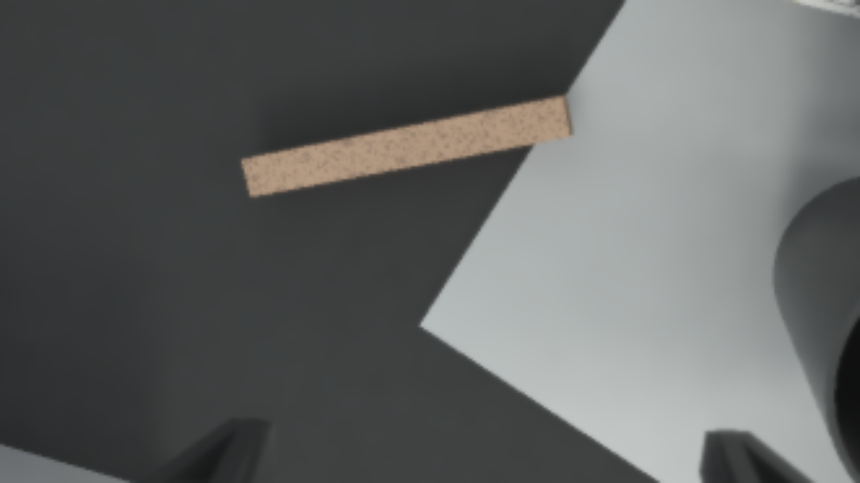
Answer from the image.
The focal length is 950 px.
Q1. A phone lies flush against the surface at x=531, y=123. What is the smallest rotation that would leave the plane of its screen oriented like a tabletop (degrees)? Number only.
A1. 0

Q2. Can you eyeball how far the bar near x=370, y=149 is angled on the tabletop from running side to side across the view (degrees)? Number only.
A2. 12

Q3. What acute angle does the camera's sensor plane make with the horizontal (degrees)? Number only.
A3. 17

